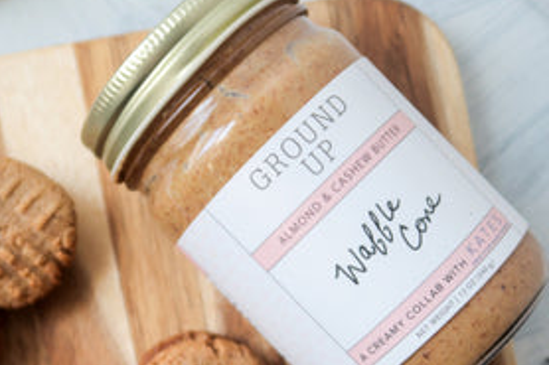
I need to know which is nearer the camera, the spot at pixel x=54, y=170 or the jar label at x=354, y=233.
the jar label at x=354, y=233
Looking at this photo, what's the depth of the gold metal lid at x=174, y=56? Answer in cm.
36.3 cm
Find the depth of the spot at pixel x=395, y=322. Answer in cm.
37.4 cm
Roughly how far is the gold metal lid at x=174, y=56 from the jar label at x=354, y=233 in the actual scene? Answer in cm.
6.9 cm
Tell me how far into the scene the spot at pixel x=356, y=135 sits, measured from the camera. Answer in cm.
36.9 cm
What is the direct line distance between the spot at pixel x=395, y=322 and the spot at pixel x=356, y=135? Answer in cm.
5.3 cm
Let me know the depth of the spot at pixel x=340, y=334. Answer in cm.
37.7 cm
